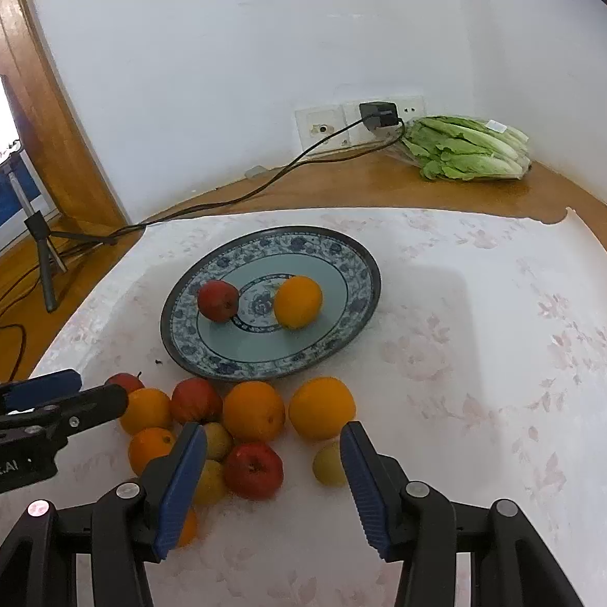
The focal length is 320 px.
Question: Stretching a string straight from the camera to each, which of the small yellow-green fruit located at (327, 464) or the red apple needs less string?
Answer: the small yellow-green fruit

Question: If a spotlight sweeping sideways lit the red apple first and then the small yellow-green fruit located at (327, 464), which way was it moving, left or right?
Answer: right

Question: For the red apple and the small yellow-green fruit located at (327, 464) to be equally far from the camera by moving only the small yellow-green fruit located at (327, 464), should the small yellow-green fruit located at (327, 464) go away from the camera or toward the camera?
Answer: away from the camera

